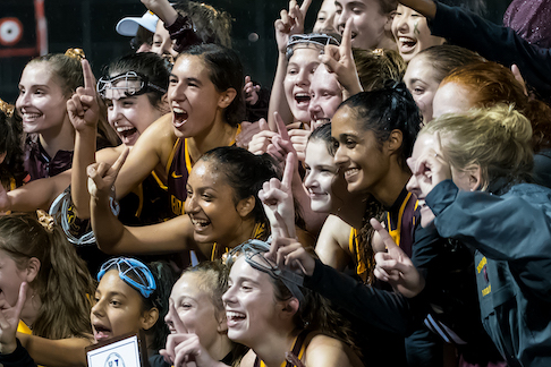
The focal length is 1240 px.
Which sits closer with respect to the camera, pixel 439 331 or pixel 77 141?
pixel 439 331

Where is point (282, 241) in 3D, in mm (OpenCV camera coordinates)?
(18, 146, 3104)

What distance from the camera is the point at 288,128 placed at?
424cm

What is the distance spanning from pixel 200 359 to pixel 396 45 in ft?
6.85

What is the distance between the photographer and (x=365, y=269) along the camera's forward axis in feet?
11.8

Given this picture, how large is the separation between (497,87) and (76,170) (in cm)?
161

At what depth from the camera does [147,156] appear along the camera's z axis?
15.0 ft

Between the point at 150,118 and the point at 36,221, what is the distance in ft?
3.42

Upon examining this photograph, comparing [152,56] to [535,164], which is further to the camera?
[152,56]

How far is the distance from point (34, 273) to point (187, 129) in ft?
2.67

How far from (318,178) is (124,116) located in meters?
1.60

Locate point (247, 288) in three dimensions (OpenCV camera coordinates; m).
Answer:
(-0.08, 0.28, 3.35)

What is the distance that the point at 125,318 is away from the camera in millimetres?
4027

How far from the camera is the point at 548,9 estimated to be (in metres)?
4.56

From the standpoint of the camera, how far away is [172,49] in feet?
17.7

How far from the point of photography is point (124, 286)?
4037mm

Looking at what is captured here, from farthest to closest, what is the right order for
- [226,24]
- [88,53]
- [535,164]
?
[88,53]
[226,24]
[535,164]

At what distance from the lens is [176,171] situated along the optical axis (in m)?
4.52

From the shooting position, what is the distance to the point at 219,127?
177 inches

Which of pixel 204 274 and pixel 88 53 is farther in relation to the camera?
pixel 88 53

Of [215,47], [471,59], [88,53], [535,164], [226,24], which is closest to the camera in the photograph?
[535,164]

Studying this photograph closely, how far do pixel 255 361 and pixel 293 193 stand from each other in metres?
0.51

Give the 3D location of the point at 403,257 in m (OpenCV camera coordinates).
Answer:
(0.32, 0.19, 3.10)
